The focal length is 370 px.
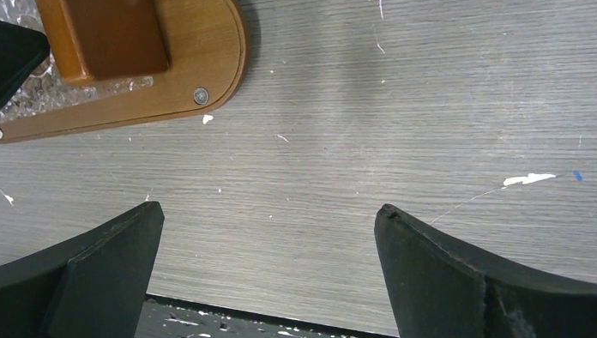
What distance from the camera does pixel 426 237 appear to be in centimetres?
10.6

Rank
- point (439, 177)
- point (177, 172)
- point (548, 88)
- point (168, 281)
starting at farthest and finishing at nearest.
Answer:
point (168, 281) > point (177, 172) > point (439, 177) > point (548, 88)

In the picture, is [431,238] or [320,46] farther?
[320,46]

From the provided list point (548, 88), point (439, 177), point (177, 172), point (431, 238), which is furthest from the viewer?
point (177, 172)

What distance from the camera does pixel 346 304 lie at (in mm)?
328

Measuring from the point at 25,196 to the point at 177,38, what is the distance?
0.284 meters

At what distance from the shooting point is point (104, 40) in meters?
0.203

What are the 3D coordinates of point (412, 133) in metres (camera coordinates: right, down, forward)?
(0.079, -0.025, 0.264)

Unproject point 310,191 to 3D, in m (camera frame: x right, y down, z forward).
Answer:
(0.009, 0.018, 0.299)

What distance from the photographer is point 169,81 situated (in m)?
0.265

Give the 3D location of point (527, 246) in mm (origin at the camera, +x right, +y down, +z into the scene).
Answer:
(161, 55, 272)

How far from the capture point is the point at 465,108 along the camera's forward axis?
25.0 cm

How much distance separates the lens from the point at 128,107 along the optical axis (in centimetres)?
28.2

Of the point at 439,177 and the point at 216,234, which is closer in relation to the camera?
the point at 439,177

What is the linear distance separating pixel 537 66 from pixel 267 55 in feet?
0.565

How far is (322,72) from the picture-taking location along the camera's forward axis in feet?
0.866

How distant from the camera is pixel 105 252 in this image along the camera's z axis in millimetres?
97

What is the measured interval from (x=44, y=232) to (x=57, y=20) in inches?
12.23

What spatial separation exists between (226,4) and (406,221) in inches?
7.39

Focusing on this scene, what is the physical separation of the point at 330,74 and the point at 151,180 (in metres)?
0.191

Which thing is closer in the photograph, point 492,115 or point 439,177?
point 492,115

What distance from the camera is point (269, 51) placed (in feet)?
0.877

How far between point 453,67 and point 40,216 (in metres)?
0.431
